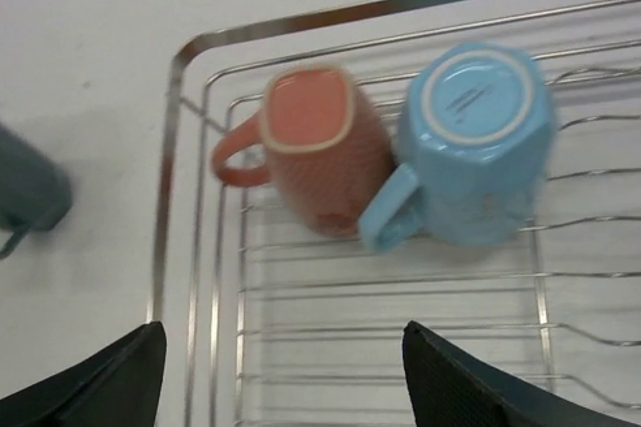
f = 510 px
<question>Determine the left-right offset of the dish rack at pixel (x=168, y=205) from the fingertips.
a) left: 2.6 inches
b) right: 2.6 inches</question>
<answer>a</answer>
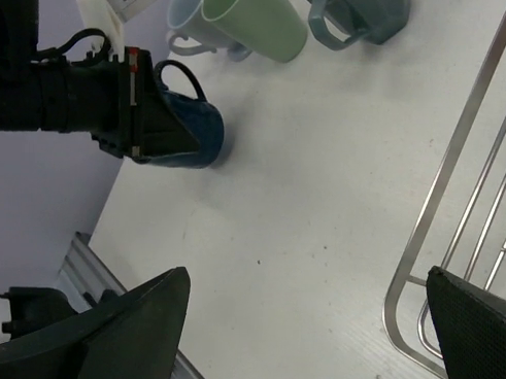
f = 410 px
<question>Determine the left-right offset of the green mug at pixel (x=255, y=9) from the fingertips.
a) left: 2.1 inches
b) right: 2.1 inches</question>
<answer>a</answer>
